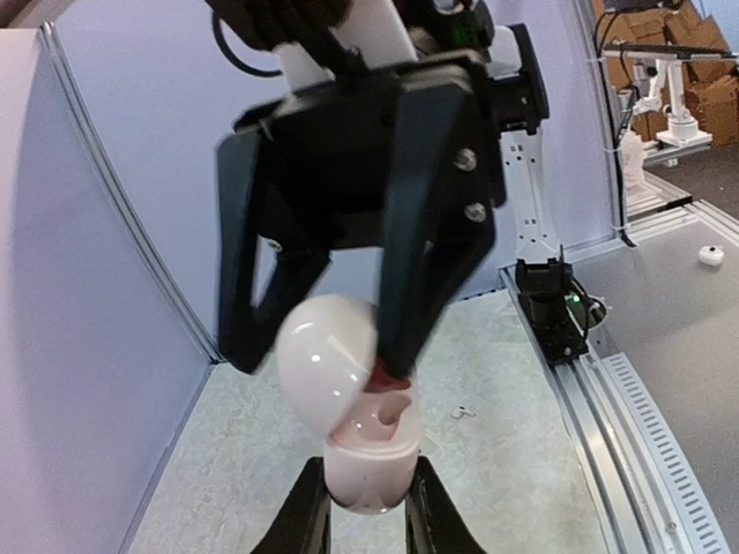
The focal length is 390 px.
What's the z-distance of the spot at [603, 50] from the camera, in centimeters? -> It's 55.4 centimeters away.
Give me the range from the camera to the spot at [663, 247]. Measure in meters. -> Maybe 0.646 meters.
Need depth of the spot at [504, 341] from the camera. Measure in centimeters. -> The spot at [504, 341] sits about 63.3 centimeters away.
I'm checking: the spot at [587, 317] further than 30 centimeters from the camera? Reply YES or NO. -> YES
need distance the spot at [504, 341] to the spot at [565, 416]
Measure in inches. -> 7.6 inches or so.
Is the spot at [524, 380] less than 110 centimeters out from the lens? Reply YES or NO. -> YES
